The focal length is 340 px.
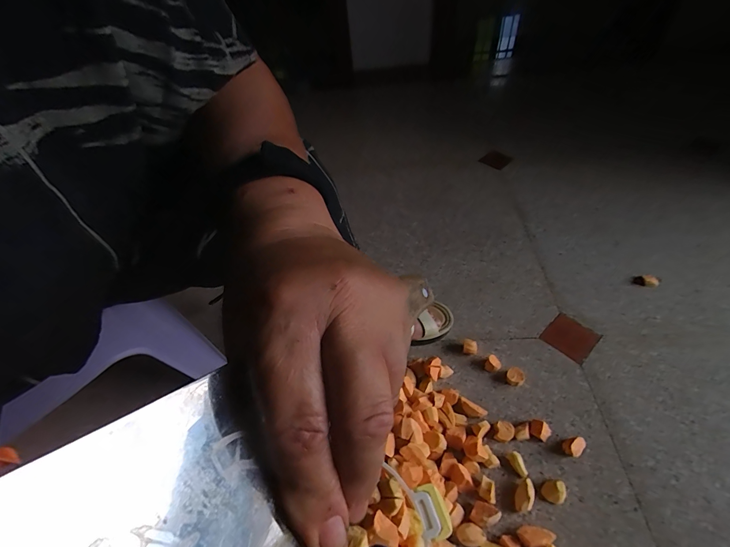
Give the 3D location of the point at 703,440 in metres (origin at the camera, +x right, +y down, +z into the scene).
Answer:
(0.535, 0.265, 0.537)

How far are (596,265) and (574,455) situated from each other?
439mm

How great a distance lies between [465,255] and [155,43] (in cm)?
75.9

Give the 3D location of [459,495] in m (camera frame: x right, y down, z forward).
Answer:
(0.143, 0.335, 0.513)

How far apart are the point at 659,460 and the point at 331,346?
681 mm

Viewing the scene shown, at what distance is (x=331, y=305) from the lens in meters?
0.109

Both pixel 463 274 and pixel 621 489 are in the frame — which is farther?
pixel 463 274

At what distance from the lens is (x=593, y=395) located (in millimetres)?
593

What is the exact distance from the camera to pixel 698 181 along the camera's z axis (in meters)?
0.988

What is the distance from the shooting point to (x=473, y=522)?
482 mm

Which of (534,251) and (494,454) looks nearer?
(494,454)

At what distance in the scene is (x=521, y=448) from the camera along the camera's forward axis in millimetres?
553

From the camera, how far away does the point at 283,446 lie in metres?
0.098

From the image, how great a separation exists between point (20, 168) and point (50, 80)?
0.047 m

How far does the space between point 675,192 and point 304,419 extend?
1.351 meters

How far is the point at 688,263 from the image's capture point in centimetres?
77.7

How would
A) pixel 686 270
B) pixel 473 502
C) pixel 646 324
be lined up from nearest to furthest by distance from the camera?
pixel 473 502
pixel 646 324
pixel 686 270

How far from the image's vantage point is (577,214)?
2.866 feet

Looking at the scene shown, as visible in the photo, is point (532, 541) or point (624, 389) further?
point (624, 389)

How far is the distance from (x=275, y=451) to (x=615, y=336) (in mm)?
759

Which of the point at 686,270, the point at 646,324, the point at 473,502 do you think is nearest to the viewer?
the point at 473,502

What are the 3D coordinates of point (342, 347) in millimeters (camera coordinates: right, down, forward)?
(-7, 23, 105)

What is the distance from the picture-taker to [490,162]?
1072 mm
